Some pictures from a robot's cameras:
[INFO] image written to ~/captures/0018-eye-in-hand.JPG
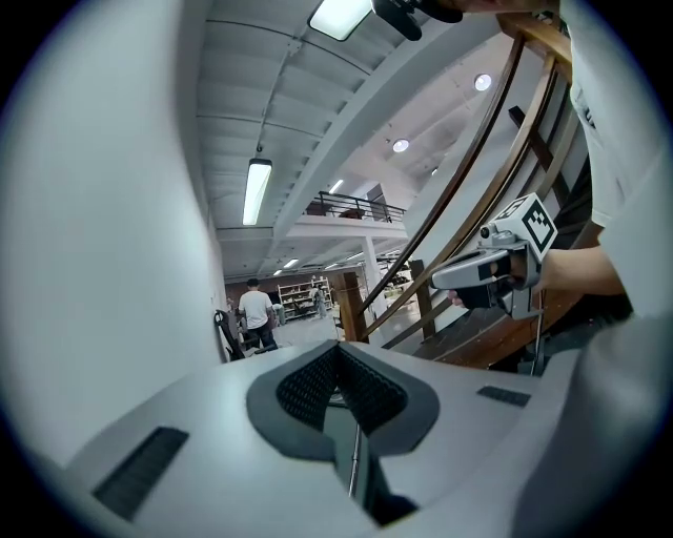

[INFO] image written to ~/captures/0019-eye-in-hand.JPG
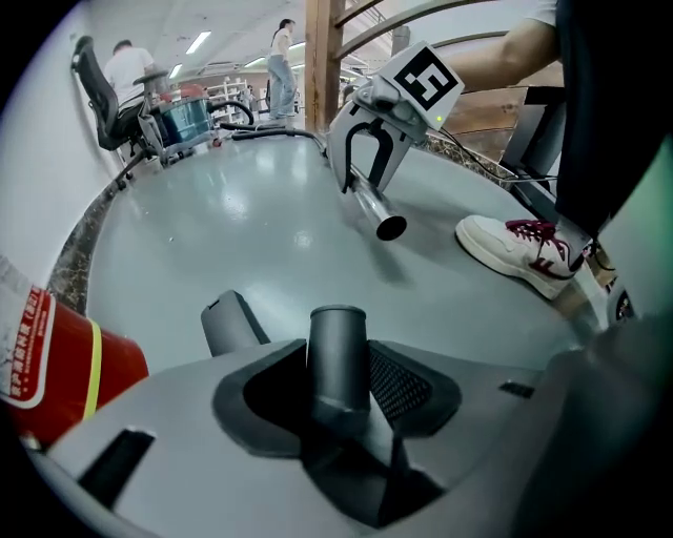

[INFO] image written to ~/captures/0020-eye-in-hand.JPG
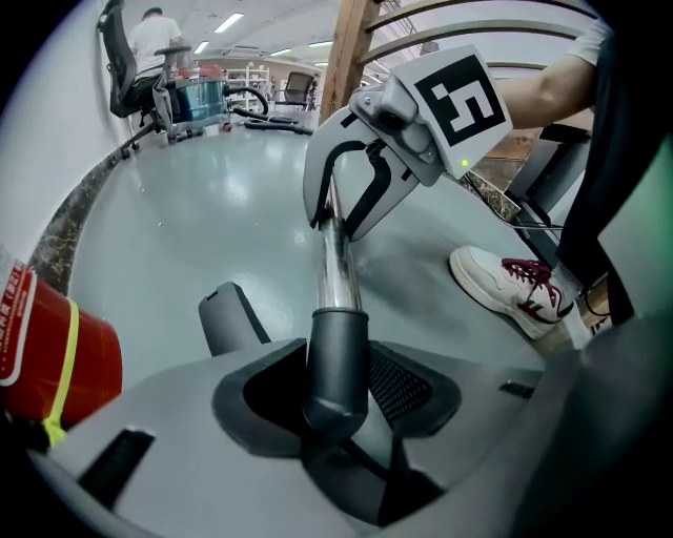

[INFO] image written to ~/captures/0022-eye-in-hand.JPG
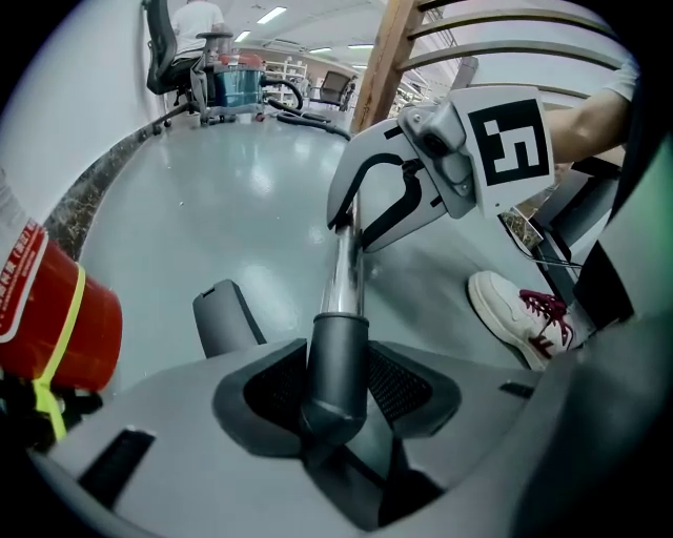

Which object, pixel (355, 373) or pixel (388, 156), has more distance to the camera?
Pixel (388, 156).
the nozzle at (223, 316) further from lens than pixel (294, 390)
Yes.
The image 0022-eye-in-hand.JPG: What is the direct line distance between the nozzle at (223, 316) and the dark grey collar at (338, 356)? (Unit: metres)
Around 0.1 m.
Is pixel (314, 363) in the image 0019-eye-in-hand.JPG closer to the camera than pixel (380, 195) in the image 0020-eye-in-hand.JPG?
Yes.
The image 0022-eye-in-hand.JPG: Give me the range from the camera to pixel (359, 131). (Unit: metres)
Around 0.8 m.
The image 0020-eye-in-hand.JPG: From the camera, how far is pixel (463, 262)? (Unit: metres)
Around 0.2 m.
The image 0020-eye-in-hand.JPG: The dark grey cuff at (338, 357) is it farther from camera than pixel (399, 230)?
No.
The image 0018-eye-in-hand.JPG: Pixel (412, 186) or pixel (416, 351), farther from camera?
Pixel (412, 186).
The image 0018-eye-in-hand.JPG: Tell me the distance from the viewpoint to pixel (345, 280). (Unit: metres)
Around 1.4 m.
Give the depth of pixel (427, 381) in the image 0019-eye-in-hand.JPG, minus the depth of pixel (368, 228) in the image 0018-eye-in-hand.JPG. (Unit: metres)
-4.6 m.
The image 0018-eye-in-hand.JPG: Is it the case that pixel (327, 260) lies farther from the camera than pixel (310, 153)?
Yes.
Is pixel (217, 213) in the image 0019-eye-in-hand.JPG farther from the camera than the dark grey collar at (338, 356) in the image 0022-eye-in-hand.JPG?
Yes.
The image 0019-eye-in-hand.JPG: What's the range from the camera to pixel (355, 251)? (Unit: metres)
Around 0.2 m.
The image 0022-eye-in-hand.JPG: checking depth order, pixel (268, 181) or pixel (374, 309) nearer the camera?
Pixel (374, 309).
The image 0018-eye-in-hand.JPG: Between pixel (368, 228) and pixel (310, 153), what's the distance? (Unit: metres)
Around 3.3 m.
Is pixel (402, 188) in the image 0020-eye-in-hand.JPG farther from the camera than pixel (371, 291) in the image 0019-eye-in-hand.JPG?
No.
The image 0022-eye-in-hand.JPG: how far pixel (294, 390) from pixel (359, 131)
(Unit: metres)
Around 1.2 m.
